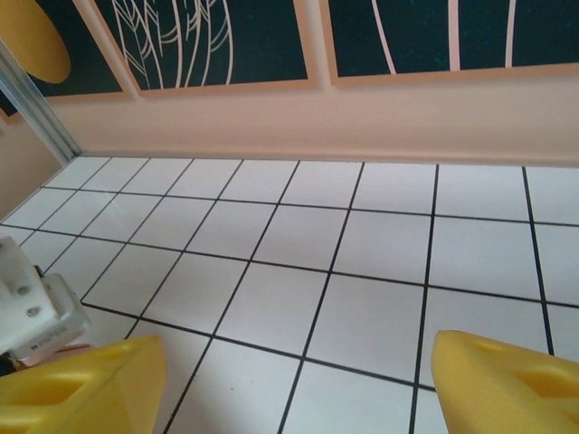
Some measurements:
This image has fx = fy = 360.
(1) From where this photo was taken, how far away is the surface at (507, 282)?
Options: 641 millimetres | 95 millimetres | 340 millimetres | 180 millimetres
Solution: 340 millimetres
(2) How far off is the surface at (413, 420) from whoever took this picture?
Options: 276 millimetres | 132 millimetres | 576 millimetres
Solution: 276 millimetres
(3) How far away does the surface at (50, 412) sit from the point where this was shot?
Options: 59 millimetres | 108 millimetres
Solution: 59 millimetres
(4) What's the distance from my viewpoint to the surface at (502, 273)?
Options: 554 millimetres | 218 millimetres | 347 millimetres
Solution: 347 millimetres
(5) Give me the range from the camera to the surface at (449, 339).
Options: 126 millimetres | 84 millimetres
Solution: 84 millimetres
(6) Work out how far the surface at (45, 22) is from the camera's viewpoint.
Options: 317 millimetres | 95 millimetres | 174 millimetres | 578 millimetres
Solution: 578 millimetres
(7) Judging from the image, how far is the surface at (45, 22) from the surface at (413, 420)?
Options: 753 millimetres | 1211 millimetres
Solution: 753 millimetres
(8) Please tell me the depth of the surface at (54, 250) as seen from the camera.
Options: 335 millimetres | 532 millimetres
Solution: 532 millimetres
